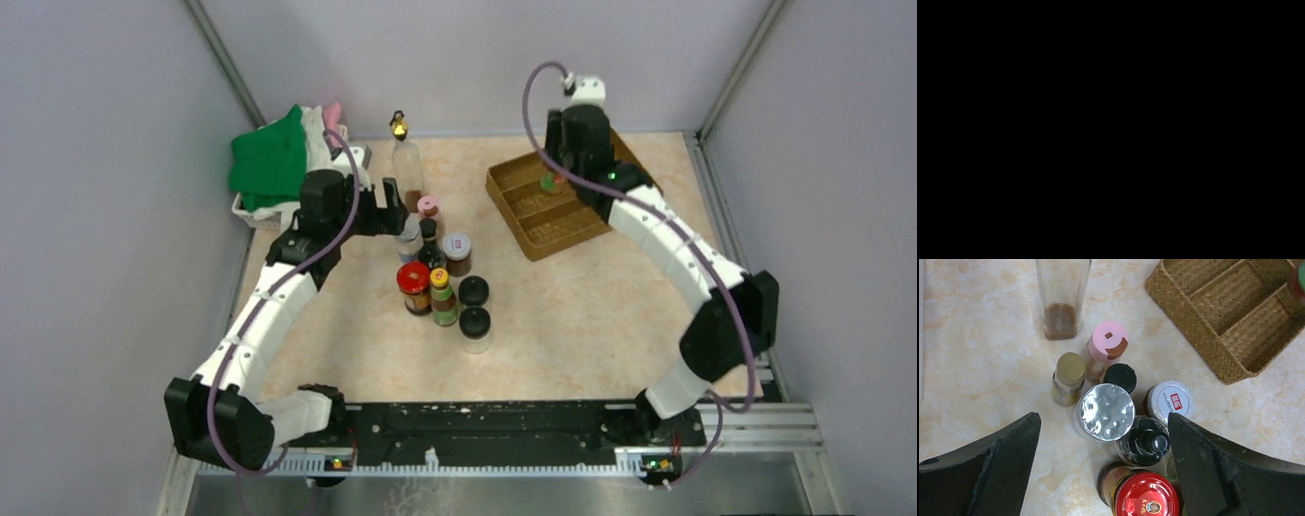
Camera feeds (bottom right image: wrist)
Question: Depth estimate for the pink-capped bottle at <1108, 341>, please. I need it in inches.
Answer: 11.3 in

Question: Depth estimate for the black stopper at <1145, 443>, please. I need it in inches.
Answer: 9.9 in

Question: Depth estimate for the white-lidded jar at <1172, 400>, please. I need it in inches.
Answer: 11.8 in

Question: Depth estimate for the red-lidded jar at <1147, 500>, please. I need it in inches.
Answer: 9.0 in

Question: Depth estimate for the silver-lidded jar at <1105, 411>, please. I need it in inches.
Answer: 8.9 in

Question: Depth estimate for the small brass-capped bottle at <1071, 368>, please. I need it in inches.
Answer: 8.9 in

